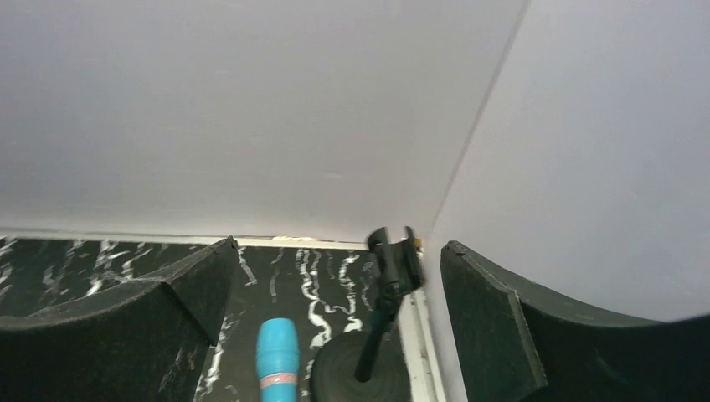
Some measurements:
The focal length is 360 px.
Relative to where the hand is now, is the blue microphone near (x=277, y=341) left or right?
Aligning the TCP with the blue microphone near (x=277, y=341) requires a shift to the left.
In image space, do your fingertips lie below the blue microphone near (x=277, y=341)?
No.
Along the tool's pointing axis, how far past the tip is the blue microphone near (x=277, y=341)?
In the pointing direction, the distance still to close between the jaws and the blue microphone near (x=277, y=341) is 0.054 m.
